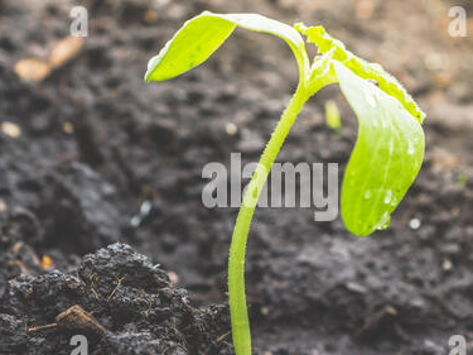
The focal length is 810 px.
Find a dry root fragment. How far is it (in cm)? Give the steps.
Location: (73, 321)
Endpoints: (28, 329), (99, 322)
Size in pixels = √((99 − 28)² + (329 − 322)²) = 71 px
Real size ≈ 1.5 cm
Depth = focal length × real size / size in pixels = 810 × 1.5 / 71 = 17.1 cm
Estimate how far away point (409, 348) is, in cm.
22.6
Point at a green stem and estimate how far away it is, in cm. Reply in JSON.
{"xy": [244, 236], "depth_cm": 16.9}
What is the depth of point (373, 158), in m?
0.14
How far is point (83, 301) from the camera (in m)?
0.17
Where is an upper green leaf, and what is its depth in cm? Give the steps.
Location: (377, 154)
Endpoints: (376, 229), (377, 87)
Size in pixels = √((377 − 376)² + (229 − 87)²) = 142 px
Real size ≈ 2.5 cm
Depth = focal length × real size / size in pixels = 810 × 2.5 / 142 = 14.3 cm
